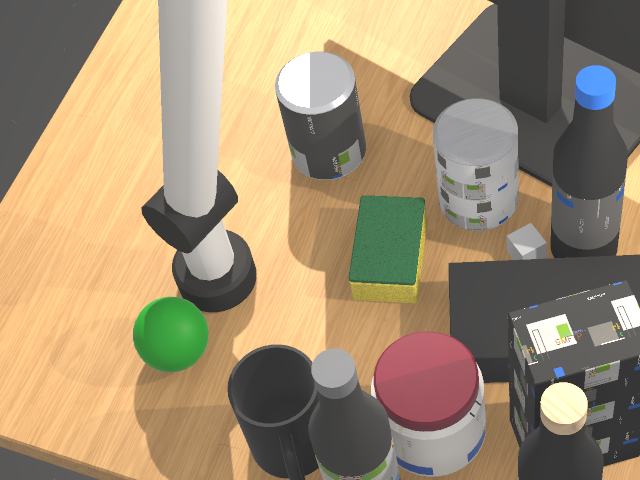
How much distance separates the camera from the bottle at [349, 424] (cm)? 90.7 cm
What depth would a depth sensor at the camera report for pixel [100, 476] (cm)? 112.4 cm
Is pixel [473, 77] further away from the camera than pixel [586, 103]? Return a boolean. true
